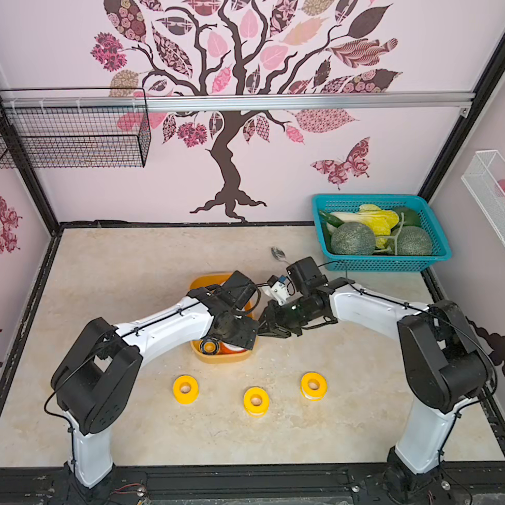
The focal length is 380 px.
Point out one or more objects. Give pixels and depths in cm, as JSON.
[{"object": "yellow tape roll", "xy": [313, 385], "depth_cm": 89.1}, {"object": "yellow toy corn", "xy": [382, 222], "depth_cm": 110.9}, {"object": "yellow tape roll", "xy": [261, 410], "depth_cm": 84.8}, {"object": "black base frame", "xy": [488, 503], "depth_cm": 73.4}, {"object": "teal plastic basket", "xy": [441, 251], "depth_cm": 104.4}]
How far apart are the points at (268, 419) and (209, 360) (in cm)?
19.1
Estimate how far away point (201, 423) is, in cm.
84.1
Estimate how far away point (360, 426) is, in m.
0.83
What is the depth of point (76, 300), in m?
1.05
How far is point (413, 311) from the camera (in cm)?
54.7
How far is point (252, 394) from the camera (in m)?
0.86
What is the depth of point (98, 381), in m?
0.48
